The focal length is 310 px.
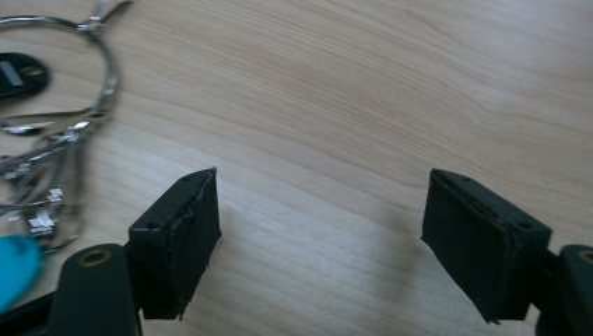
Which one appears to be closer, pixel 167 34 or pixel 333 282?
pixel 333 282

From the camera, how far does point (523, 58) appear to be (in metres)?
0.15

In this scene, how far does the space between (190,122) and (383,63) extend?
94mm

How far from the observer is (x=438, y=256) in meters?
0.09

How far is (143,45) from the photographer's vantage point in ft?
0.47

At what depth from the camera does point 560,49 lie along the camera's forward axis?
15.7 cm

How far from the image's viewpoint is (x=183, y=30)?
0.15 metres

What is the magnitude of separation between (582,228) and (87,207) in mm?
190

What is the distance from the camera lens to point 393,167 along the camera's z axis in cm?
12.5

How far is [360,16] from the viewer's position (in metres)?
0.16

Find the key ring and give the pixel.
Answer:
(105, 63)

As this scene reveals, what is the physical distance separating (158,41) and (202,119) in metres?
0.05

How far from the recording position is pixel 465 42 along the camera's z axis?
0.16 metres

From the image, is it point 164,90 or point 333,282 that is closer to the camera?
point 333,282

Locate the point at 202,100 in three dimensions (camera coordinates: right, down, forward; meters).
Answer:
(-0.041, -0.030, 0.133)

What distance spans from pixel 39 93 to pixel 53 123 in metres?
0.02

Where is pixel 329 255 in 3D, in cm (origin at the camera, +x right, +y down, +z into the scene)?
(1.2, 3.2, 11.0)

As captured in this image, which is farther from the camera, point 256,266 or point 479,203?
point 256,266
